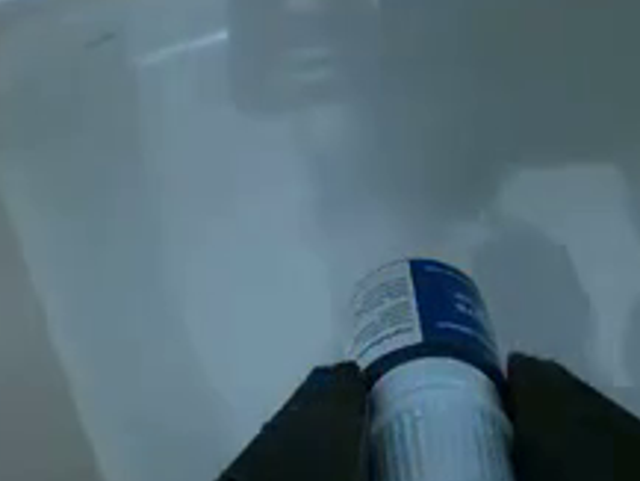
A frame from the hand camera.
The range from the camera to the point at (585,349) is 0.156 meters.
Comparing the point at (402,331) and the point at (98,323), the more distant object is the point at (98,323).
From the viewpoint of this photo, the point at (555,423) is 0.086 meters away.
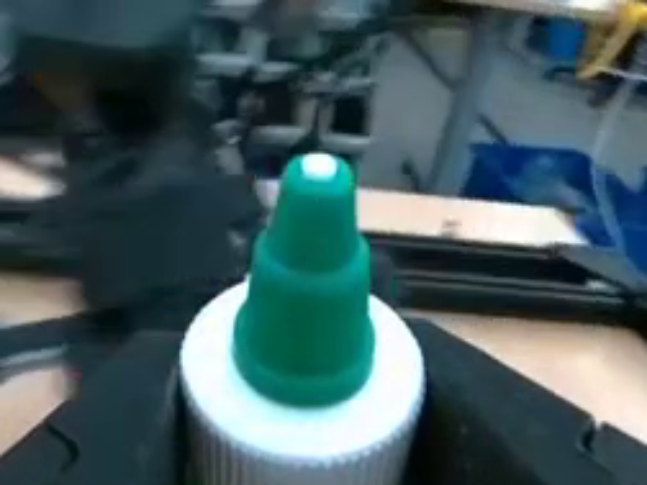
The range from the camera to the point at (317,242) is 0.079 meters.
Comparing the point at (507,114) and the point at (478,363), the more distant object is the point at (507,114).
From the viewpoint of this photo, the green food coloring bottle at (301,386) is 0.086 meters away.
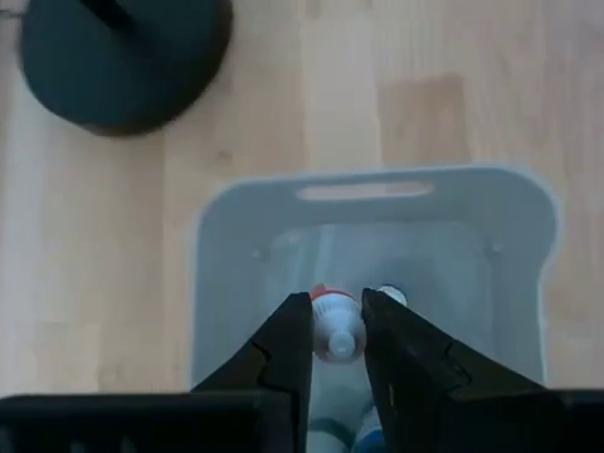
The range from the camera to the point at (594,196) is 0.208 meters.
Comparing the small white-capped bottle at (336,330) and the point at (266,69), the more distant object is the point at (266,69).
From the viewpoint of this photo, the point at (568,196) is 0.210 meters away.
